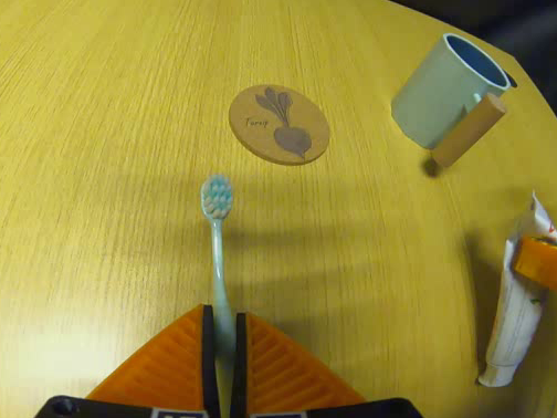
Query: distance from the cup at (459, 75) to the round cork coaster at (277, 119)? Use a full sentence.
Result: From the cup at (459, 75) to the round cork coaster at (277, 119) it is 15.4 cm.
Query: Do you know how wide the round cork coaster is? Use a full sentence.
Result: The real-world width of the round cork coaster is close to 8.3 cm.
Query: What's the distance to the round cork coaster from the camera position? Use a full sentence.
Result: The range from the camera to the round cork coaster is 27.5 cm.
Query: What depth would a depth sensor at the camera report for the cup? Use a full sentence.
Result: The z-distance from the camera to the cup is 22.4 cm.
